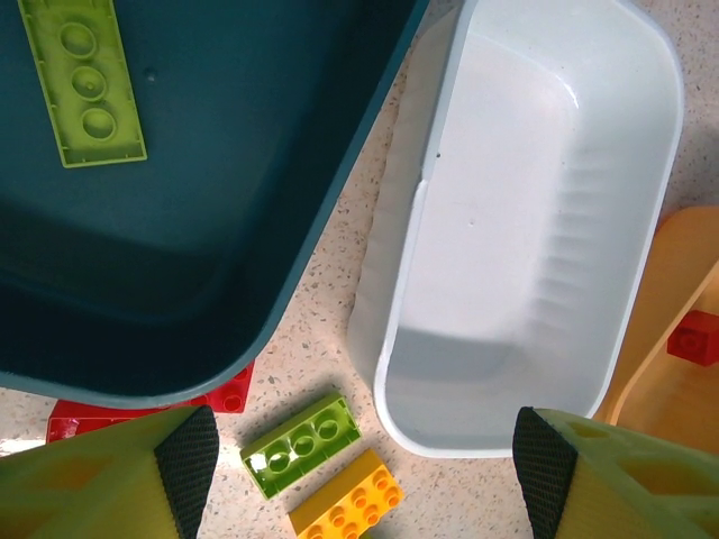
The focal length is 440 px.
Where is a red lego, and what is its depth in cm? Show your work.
Location: (695, 337)
Edges: (689, 361), (705, 312)
Size in the image = √((705 − 689)² + (361 − 312)²) = 52 px
True size ≈ 4.6 cm
Depth = focal length × true size ÷ size in the image = 440 × 4.6 ÷ 52 = 38.9 cm
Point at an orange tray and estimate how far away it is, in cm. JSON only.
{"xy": [674, 372], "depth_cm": 39.7}
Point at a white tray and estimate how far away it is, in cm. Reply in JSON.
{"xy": [539, 225], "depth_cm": 30.3}
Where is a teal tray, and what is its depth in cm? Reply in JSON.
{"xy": [202, 225], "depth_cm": 21.3}
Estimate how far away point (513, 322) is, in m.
0.309
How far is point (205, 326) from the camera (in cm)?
20.6
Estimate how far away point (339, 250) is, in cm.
24.9
